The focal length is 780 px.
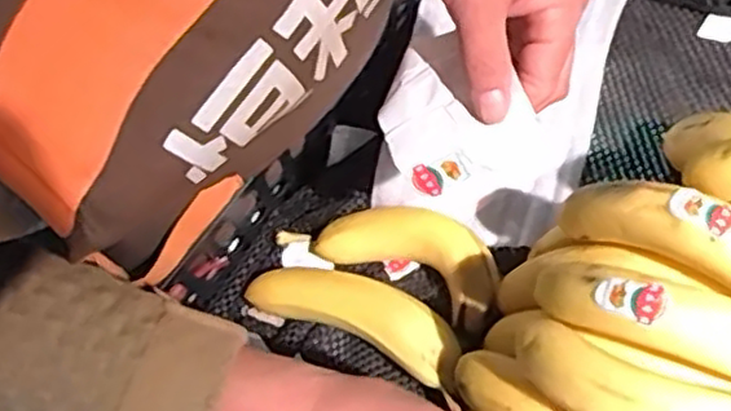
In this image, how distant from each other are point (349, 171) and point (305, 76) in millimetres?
325

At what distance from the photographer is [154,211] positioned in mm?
268

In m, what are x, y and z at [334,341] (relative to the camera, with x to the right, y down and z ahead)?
(-0.023, 0.100, 0.576)

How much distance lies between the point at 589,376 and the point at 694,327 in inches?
1.99

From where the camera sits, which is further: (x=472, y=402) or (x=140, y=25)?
(x=472, y=402)

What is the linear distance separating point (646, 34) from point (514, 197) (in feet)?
0.561

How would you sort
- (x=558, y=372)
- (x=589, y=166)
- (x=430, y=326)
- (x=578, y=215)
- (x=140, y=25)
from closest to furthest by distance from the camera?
(x=140, y=25) → (x=558, y=372) → (x=578, y=215) → (x=430, y=326) → (x=589, y=166)

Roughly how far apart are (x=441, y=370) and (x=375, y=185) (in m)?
0.155

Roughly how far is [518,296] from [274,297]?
0.590ft

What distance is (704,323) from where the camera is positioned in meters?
0.344

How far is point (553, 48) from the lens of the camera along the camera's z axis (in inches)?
14.68

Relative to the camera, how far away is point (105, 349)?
0.393 m

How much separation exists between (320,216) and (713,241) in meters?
0.311

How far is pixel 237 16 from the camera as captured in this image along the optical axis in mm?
251

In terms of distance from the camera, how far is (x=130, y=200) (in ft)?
0.838

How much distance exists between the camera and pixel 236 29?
25.4cm

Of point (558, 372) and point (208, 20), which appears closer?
point (208, 20)

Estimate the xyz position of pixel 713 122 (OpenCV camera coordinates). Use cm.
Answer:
(21.2, -5.1, 47.8)

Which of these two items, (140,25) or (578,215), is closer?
(140,25)

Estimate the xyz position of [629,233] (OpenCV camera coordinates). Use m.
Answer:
(0.136, 0.014, 0.404)

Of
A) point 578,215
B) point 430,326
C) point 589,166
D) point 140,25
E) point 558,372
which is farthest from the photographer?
point 589,166

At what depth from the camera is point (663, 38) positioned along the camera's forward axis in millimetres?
600

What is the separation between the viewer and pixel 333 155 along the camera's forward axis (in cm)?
64.3
